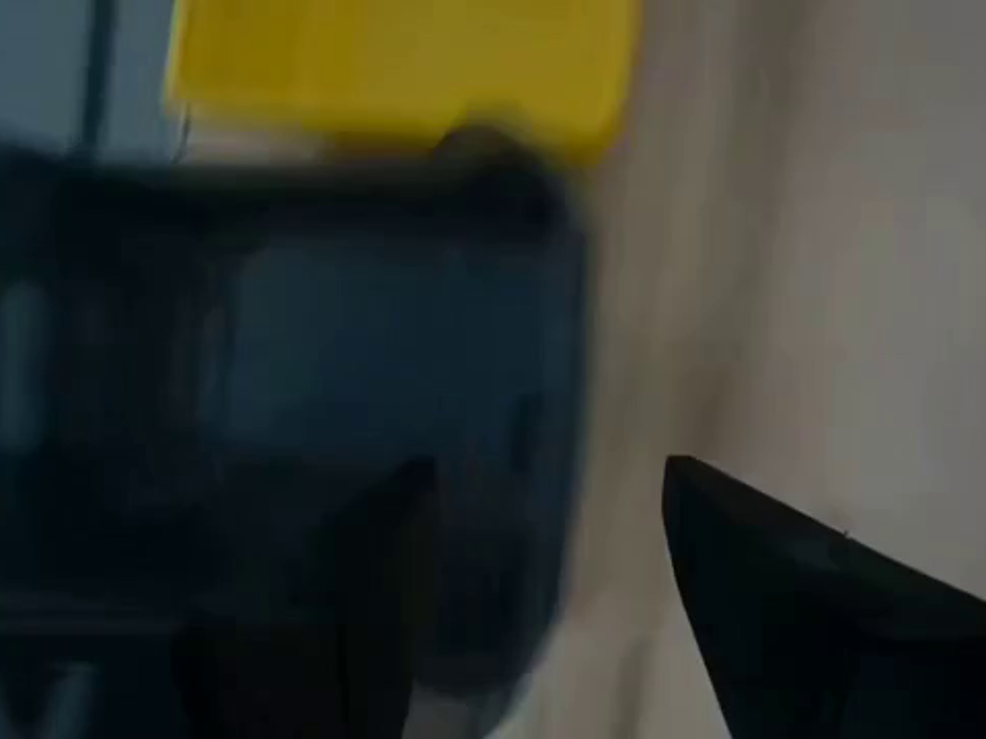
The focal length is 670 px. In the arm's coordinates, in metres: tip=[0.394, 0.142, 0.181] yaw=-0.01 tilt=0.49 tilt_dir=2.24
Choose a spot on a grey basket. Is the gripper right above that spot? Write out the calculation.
Grey basket: pixel (231, 411)
Going straight down, the gripper lands at: (668, 431)
Offset right in the picture ≈ -0.190 m
Offset up in the picture ≈ 0.008 m
Picture right, in the arm's axes = (cos(yaw), sin(yaw)) = (cos(-0.01), sin(-0.01)) = (1.000, -0.010)
Picture up, in the arm's axes = (-sin(yaw), cos(yaw)) = (0.010, 1.000)
Move = offset right × picture right + offset up × picture up = -0.190 × (1.000, -0.010) + 0.008 × (0.010, 1.000) = (-0.190, 0.010) m
Target = tip + move = (0.394, 0.142) + (-0.190, 0.010) = (0.204, 0.152) m
Distance to move = √((-0.190)² + 0.010²) = 0.190 m
Lined up (within 0.02 m)? 0.190 ≥ 0.02, so no
